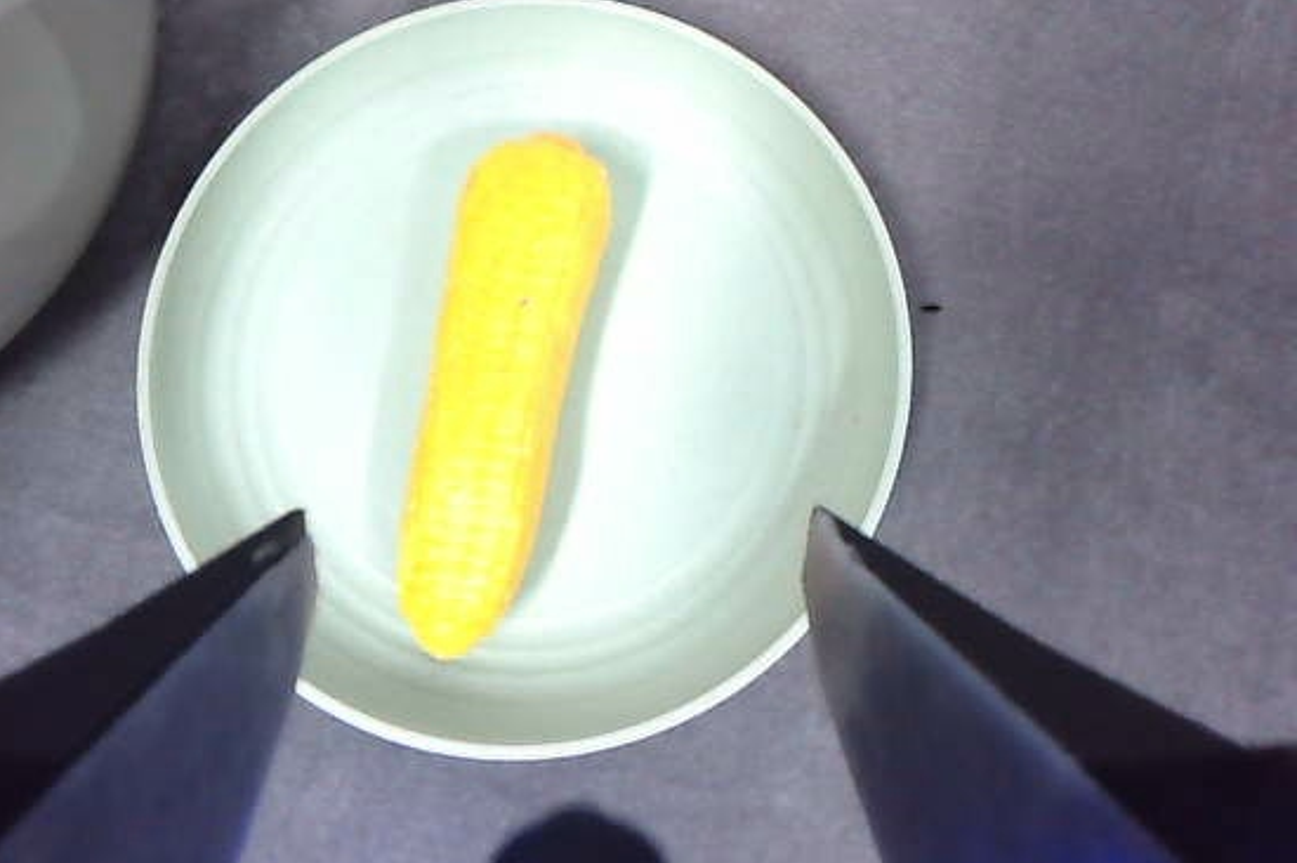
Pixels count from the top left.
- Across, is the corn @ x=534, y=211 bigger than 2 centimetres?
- yes
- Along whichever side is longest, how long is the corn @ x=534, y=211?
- 13.4 centimetres
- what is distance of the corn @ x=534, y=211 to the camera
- 26.7 centimetres
